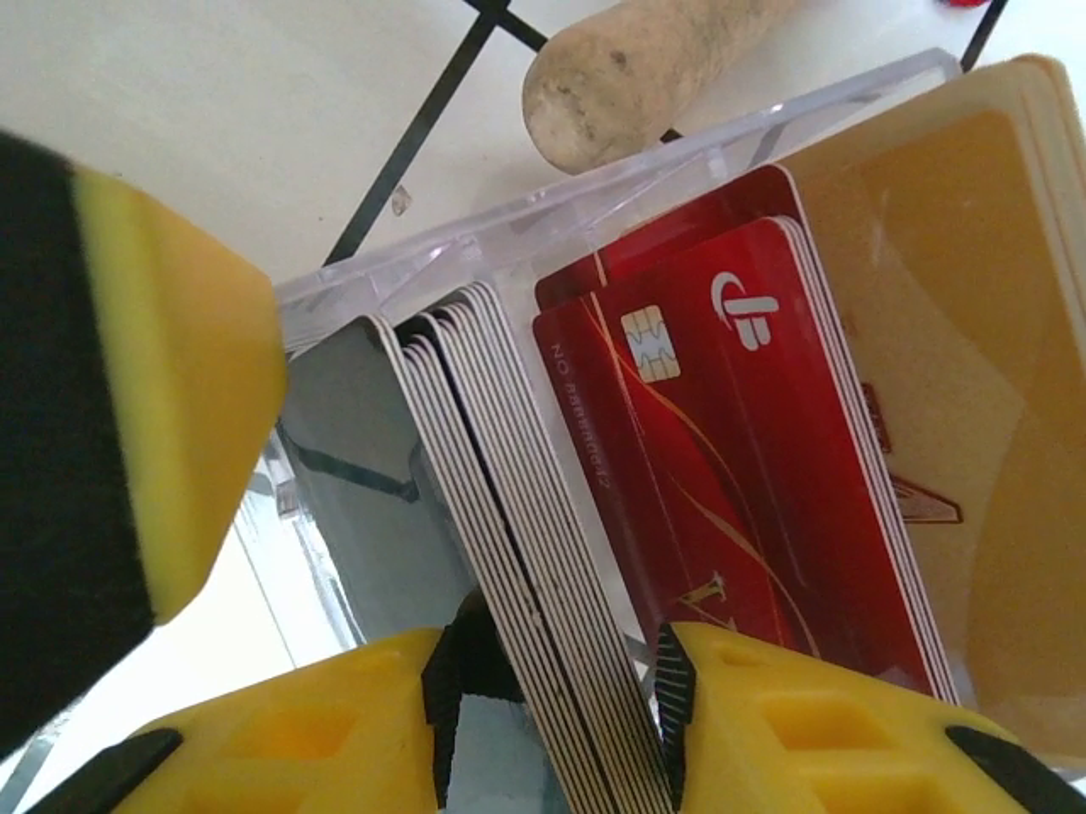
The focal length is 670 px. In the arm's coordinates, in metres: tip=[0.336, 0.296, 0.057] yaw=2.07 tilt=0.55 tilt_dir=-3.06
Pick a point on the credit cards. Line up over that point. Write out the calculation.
Credit cards: pixel (730, 460)
Where the gripper would land: (557, 661)
Error right in the picture ≈ 0.022 m
Error up in the picture ≈ 0.028 m
Picture right, in the arm's axes = (cos(yaw), sin(yaw)) = (cos(2.07), sin(2.07)) = (-0.479, 0.878)
Picture up, in the arm's axes = (-sin(yaw), cos(yaw)) = (-0.878, -0.479)
Move = error right × picture right + error up × picture up = 0.022 × (-0.479, 0.878) + 0.028 × (-0.878, -0.479) = (-0.035, 0.006) m
Goal = tip + move = (0.336, 0.296) + (-0.035, 0.006) = (0.301, 0.302) m
Distance to move = √((-0.035)² + 0.006²) = 0.036 m
Lined up before moving (within 0.02 m)? 0.036 ≥ 0.02, so no
